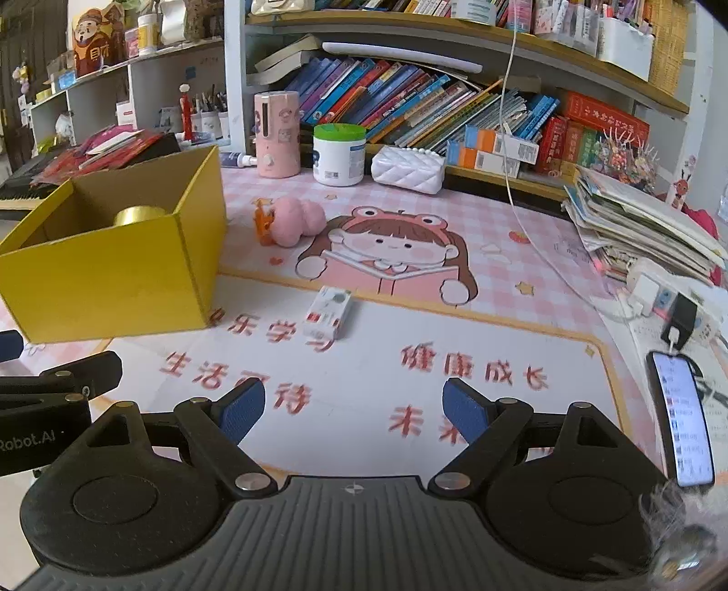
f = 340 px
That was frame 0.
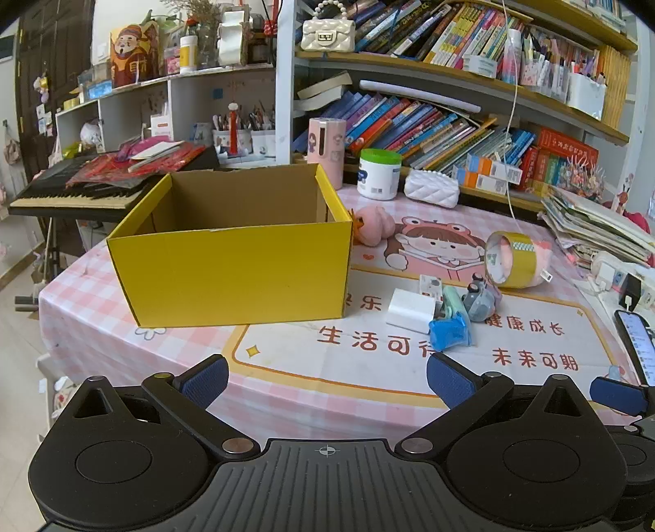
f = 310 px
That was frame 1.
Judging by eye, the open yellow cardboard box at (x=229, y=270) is 28.2cm from the camera.
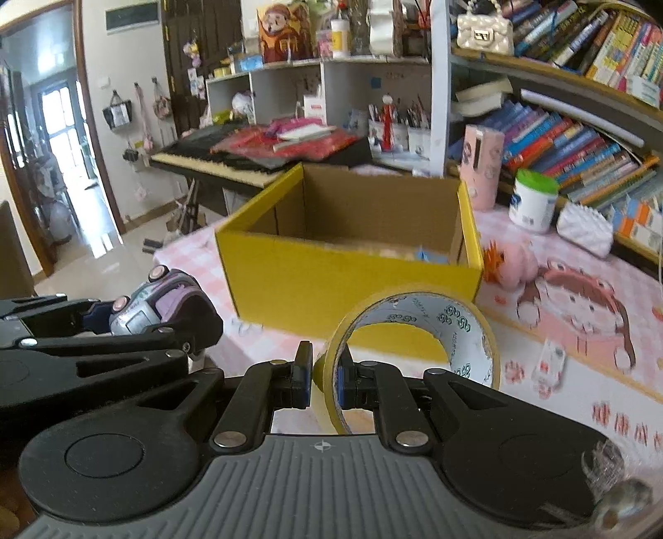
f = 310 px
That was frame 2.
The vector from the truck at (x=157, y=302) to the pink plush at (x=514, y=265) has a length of 40.2cm.
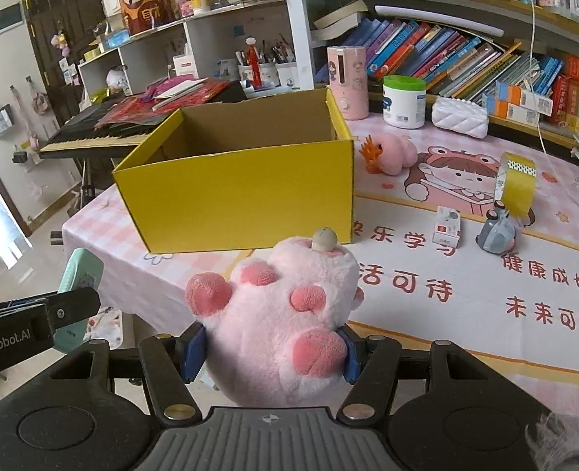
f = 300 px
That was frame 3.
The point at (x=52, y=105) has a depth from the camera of 179.8cm.
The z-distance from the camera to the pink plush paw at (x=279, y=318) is 11.7cm.
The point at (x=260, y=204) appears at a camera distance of 29.4cm.
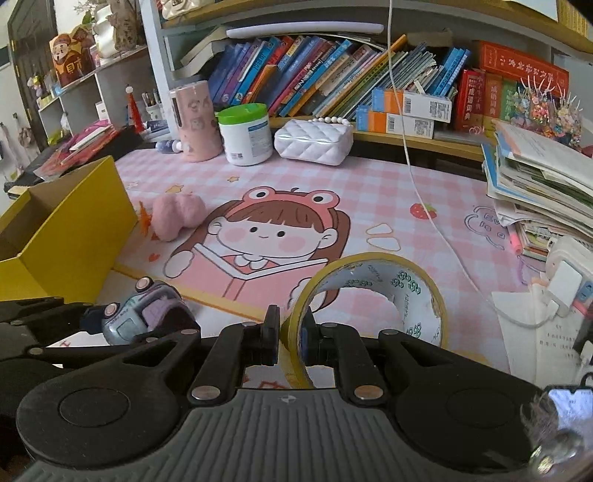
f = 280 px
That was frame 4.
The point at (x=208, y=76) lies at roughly 58.5cm from the camera.
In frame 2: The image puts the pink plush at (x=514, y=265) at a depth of 35.4cm.
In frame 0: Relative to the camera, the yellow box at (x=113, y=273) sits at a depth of 23.3cm.
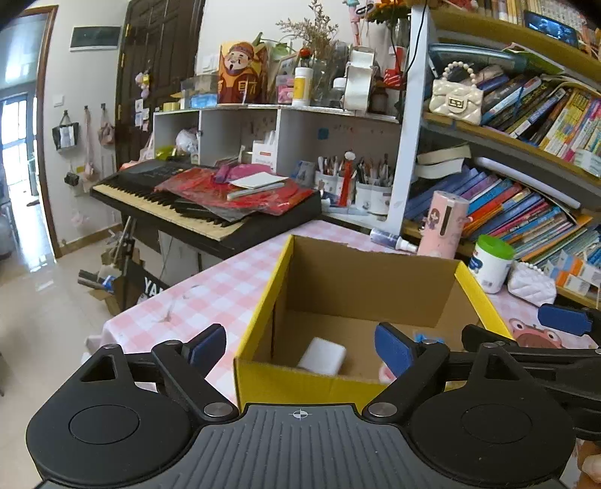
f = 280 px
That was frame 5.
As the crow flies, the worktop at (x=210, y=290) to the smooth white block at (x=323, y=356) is 22.5cm.
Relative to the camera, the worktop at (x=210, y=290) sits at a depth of 43.3cm.
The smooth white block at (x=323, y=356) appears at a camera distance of 29.8cm.
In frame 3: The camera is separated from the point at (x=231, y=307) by 12.4cm.
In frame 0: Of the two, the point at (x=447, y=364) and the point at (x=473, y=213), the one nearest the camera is the point at (x=447, y=364).
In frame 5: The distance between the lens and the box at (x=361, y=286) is 37.6cm.
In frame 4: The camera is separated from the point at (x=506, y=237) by 28.5cm.
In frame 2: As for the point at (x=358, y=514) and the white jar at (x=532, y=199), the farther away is the white jar at (x=532, y=199).
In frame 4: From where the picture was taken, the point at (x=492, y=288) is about 23.4cm away.
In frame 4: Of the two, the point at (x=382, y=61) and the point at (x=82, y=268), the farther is the point at (x=382, y=61).
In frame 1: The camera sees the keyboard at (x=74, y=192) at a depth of 65.0cm.
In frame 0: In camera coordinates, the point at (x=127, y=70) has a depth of 84.7cm.
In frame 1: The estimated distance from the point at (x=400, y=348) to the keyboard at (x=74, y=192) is 96.9cm.
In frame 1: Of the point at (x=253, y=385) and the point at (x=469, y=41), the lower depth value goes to the point at (x=253, y=385).
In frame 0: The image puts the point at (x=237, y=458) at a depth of 6.2cm.
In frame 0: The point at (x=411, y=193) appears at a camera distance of 56.9cm.
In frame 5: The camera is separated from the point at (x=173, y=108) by 107.7cm.
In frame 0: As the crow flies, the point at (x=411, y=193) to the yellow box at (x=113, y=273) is 48.2cm.
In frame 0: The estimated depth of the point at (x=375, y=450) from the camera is 22.2cm.
